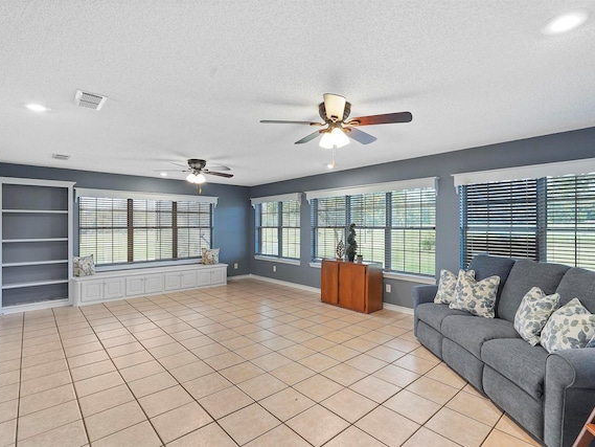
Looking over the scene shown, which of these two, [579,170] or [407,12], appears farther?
[579,170]

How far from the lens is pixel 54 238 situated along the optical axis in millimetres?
5959

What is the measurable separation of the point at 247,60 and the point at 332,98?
66 cm

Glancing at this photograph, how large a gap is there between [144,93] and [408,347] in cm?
374

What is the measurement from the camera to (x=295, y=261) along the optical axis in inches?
292

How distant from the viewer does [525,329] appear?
259 cm

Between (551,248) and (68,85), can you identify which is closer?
(68,85)

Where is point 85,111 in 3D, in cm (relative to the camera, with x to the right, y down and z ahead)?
(-194, -103, 300)

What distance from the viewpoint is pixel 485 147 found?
4.13m

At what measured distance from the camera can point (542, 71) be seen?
210 centimetres

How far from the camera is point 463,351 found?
290 centimetres

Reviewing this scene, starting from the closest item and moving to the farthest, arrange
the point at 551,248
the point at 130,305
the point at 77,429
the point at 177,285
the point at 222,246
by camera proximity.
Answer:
the point at 77,429 < the point at 551,248 < the point at 130,305 < the point at 177,285 < the point at 222,246

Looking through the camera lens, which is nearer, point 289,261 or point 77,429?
point 77,429

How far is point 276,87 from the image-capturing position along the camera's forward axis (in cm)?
239

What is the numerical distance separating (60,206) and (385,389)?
6363mm

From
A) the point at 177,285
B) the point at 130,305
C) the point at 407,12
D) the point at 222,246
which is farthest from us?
the point at 222,246

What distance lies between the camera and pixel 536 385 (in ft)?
6.81

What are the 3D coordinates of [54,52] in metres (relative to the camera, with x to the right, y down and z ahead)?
(-1.46, -1.03, 1.98)

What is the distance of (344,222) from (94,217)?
16.4ft

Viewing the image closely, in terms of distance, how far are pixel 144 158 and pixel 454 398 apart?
202 inches

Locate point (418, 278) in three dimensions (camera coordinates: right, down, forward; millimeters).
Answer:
(1893, 862, 4857)

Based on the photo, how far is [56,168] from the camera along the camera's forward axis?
6.06m

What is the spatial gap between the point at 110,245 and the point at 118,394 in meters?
4.61
